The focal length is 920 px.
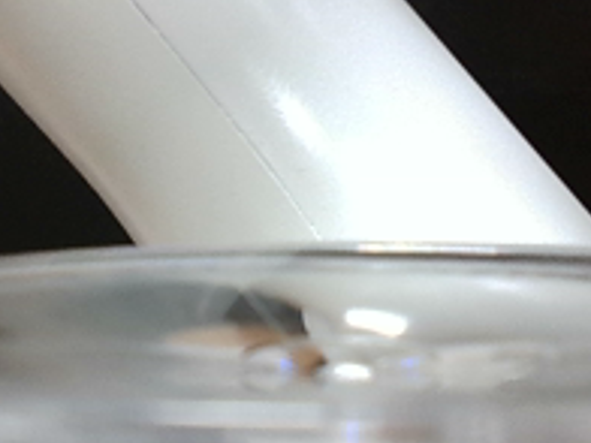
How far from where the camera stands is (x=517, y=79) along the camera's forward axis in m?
0.641

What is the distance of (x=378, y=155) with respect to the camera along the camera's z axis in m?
0.290

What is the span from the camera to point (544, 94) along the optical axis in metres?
0.643

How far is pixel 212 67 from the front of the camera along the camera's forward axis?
291mm

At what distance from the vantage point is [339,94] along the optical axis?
29.0 centimetres

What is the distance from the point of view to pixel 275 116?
0.290 m

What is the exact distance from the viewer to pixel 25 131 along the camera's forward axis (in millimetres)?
568
